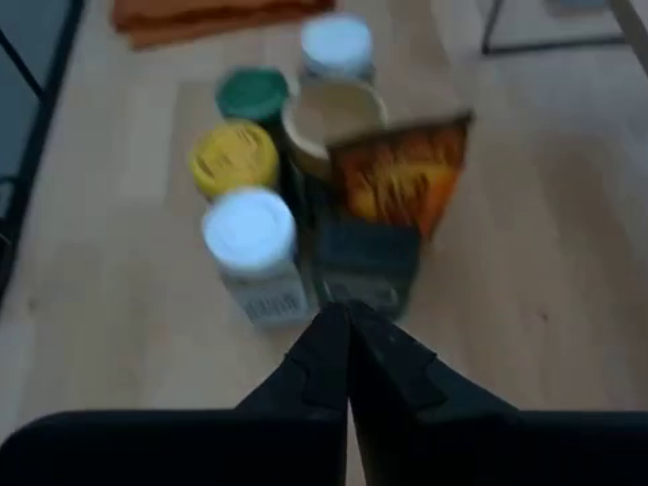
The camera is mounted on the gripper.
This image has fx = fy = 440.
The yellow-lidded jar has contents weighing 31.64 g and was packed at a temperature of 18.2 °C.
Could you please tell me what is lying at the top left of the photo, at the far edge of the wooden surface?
A folded orange-brown cloth
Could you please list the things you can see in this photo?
Lidded jars, a packet, a dark box-like container, folded cloth, gripper
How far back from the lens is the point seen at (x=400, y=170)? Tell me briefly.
Looks like 25.1 cm.
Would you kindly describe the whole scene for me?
A blurry view looks down on a light wooden surface where several small containers with coloured lids are grouped together beside an orange packet. A folded orange-brown cloth lies at the far edge, and thin dark frames are visible near the sides. The dark gripper fills the bottom of the view.
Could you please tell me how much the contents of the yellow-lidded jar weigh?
The contents of the yellow-lidded jar weigh 31.64 g.
